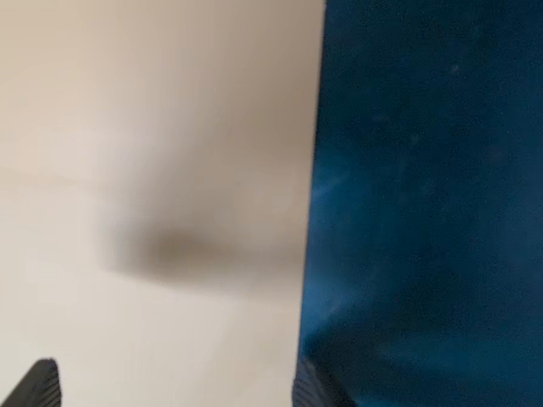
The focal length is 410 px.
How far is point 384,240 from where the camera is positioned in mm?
89

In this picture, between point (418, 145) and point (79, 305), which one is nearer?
point (418, 145)

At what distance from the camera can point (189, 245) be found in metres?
0.098

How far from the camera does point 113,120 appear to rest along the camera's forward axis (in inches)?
3.35

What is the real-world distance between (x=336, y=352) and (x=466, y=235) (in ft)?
0.125

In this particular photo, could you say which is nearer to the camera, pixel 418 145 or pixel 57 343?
pixel 418 145

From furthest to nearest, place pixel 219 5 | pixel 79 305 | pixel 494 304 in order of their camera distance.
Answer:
pixel 79 305, pixel 494 304, pixel 219 5

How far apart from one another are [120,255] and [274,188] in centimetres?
4.6

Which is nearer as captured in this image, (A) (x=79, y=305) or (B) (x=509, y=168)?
(B) (x=509, y=168)

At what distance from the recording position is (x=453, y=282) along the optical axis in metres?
0.090

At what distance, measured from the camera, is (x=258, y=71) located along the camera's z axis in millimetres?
76

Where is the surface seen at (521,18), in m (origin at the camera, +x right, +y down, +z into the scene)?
(0.034, -0.025, 0.068)

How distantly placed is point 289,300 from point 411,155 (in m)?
0.040

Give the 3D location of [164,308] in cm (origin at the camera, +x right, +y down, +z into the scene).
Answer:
(-2.9, 2.6, 11.0)

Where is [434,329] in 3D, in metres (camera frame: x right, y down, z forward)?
(0.030, 0.023, 0.096)

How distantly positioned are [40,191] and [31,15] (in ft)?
0.143

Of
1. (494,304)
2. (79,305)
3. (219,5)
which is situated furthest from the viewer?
(79,305)

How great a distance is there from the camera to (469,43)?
70 mm

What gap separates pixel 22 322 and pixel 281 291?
9.2 centimetres

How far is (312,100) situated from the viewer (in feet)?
0.254

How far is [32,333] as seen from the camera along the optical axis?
5.09 inches

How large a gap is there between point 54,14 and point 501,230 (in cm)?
9.1

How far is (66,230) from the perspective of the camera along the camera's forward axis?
103mm
